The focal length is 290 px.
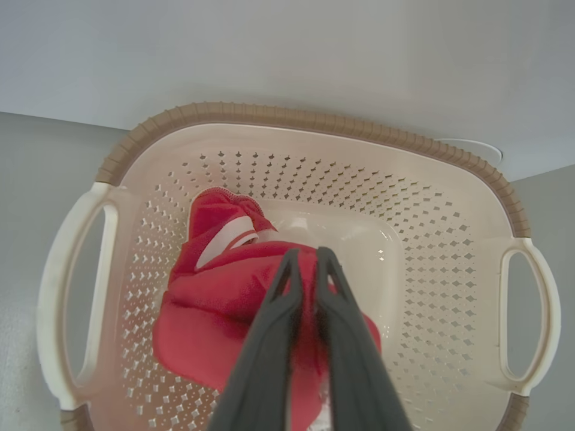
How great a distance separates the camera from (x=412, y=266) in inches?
9.86

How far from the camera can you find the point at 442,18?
5.55 inches

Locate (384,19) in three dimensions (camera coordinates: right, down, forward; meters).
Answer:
(0.049, -0.099, 0.146)

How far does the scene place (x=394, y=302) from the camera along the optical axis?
25.7cm

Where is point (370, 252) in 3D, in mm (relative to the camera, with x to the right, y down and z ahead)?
(82, 37, 282)

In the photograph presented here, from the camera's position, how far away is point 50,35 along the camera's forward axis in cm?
17.7

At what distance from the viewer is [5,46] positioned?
189 millimetres

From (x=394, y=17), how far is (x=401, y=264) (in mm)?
193

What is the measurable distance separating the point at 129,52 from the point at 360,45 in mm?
141

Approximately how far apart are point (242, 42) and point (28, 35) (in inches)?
5.03

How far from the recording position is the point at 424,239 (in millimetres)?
242

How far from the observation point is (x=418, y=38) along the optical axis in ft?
0.51

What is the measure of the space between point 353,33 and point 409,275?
0.19 m

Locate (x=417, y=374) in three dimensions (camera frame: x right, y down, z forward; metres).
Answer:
(0.104, 0.128, 0.219)

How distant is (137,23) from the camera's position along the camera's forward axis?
164mm

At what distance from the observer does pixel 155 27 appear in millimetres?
166
